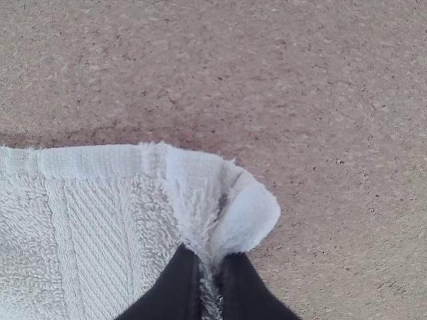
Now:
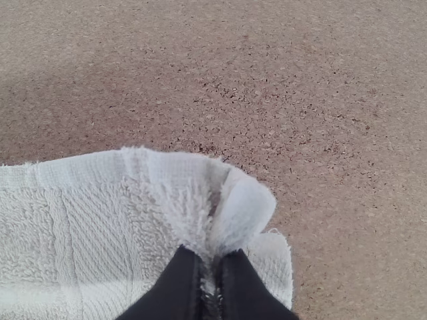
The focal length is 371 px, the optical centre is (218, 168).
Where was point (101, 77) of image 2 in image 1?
hidden
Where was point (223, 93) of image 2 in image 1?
[395, 290]
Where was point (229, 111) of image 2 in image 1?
[396, 306]
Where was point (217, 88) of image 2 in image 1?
[390, 286]
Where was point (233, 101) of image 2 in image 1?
[402, 296]
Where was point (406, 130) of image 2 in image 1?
out of view
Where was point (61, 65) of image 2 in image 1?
hidden
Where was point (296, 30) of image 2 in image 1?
out of view
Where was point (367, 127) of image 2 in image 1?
out of view
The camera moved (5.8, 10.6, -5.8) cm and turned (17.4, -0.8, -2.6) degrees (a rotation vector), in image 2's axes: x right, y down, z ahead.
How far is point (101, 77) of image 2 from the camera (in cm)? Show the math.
In image 1: hidden, so can't triangulate
Depth by eye ~ 14.7 cm
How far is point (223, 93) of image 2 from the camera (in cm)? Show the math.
In image 1: (395, 290)
Lens distortion: too large to triangulate
Depth by eye ~ 14.6 cm
